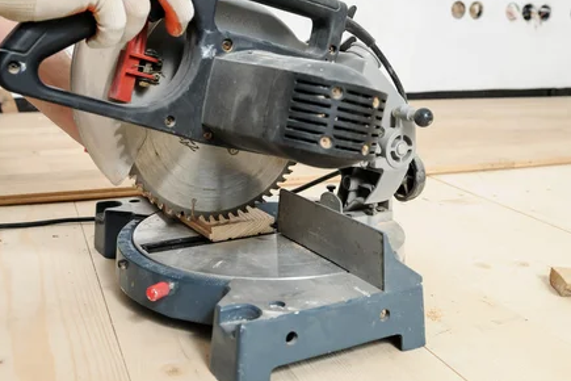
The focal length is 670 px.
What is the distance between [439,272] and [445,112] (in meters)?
2.01

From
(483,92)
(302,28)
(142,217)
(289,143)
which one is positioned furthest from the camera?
(483,92)

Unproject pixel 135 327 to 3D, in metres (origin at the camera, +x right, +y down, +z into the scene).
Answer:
(-0.21, 0.19, 0.96)

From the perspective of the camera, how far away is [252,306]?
0.83m

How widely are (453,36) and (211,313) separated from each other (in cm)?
294

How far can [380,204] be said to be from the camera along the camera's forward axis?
1.16 metres

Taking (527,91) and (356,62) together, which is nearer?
(356,62)

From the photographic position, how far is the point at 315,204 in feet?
3.40

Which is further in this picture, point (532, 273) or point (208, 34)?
point (532, 273)

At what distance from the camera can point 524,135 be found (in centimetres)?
250

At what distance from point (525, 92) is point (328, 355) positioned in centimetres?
326

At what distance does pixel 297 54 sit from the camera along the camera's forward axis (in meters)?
0.93

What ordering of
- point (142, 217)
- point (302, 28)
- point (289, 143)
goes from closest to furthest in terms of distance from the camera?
point (289, 143)
point (142, 217)
point (302, 28)

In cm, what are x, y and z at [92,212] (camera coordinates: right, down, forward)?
(-43, 5, 151)

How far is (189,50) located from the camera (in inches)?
34.7

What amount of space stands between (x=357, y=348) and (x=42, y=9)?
586mm

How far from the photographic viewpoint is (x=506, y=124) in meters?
2.77

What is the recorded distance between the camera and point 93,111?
0.82 metres

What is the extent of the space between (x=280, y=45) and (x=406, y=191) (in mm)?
405

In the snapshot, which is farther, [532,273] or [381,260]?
[532,273]

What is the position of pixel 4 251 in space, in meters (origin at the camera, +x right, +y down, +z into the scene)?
(-0.52, 0.11, 1.25)

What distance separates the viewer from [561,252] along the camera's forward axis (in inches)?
51.9

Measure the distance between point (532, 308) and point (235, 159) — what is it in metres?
0.53
